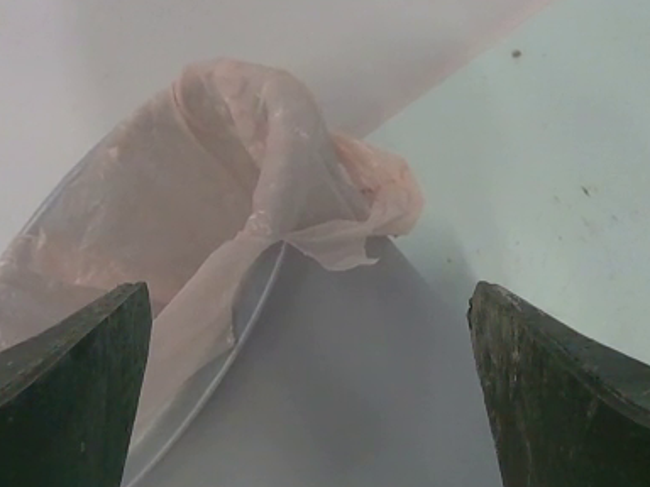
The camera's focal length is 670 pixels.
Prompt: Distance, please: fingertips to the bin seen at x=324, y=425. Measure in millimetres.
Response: Approximately 122 millimetres.

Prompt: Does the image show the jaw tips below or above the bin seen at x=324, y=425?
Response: Above.

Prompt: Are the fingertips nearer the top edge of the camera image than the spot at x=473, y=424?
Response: Yes.

